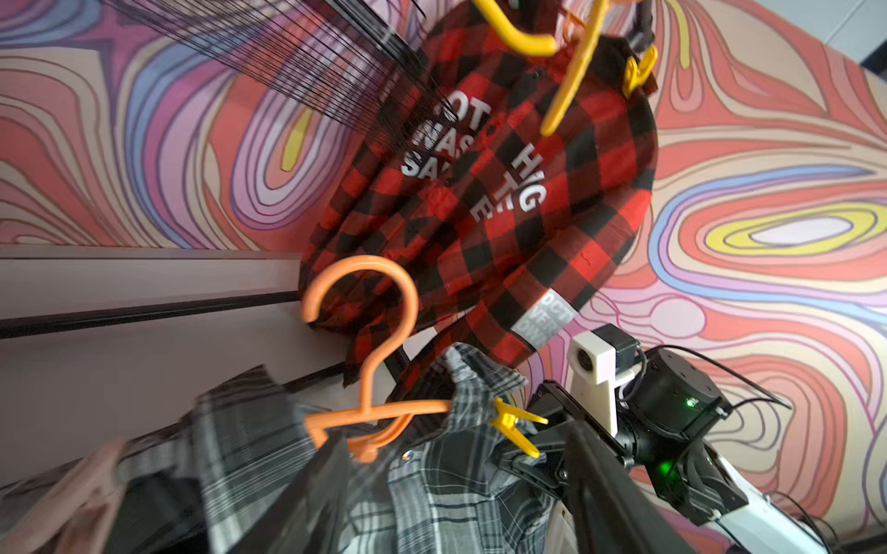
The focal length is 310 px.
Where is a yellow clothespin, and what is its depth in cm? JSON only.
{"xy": [635, 74], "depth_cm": 31.5}
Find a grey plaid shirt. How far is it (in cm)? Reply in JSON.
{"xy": [432, 499], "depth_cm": 23.8}
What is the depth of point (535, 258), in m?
0.382
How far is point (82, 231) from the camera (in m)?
0.433
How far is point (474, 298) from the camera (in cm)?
48.8
